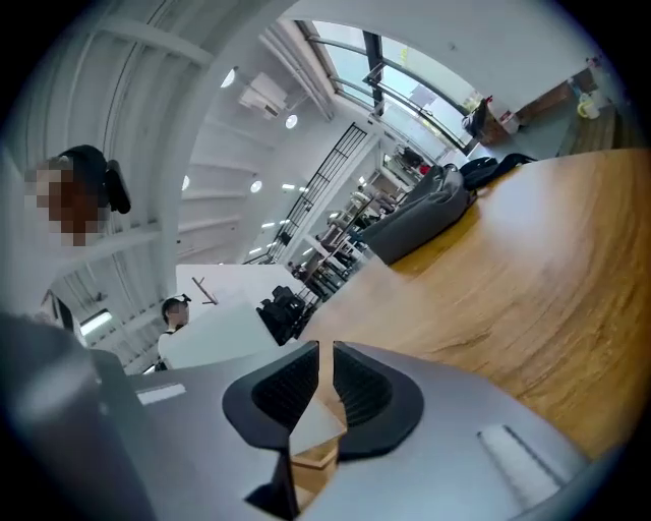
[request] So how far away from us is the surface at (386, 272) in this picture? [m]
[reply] The surface at (386, 272) sits about 0.44 m away.
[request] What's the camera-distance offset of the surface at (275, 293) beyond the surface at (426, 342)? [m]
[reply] Looks like 3.26 m.
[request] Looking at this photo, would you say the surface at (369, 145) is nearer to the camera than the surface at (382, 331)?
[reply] No
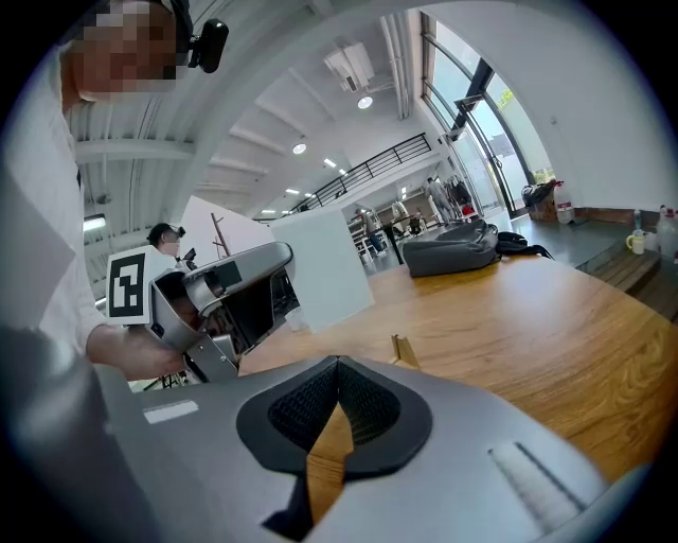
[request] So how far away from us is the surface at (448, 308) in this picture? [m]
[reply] The surface at (448, 308) sits about 0.31 m away.
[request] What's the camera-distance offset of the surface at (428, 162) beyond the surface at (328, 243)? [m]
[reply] Looks like 4.26 m.
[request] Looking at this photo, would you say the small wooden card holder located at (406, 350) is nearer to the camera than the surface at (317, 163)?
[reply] Yes
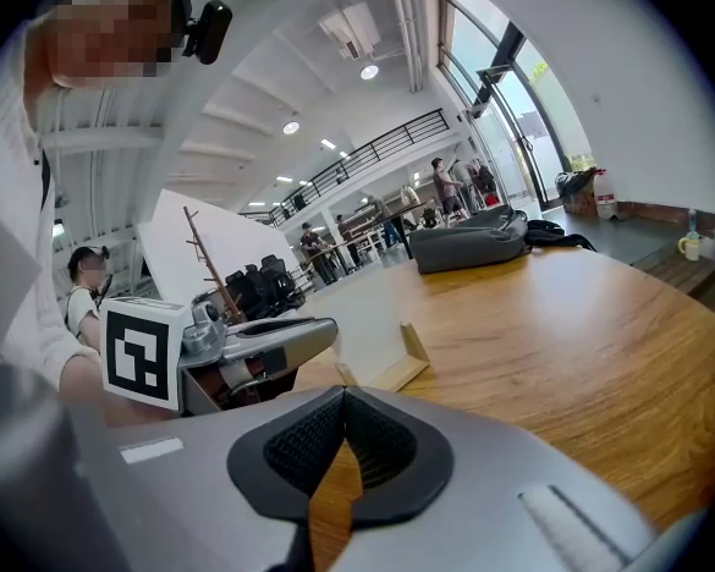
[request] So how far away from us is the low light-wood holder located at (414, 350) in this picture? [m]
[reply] The low light-wood holder located at (414, 350) sits about 0.22 m away.
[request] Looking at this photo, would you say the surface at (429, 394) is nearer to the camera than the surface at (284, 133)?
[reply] Yes
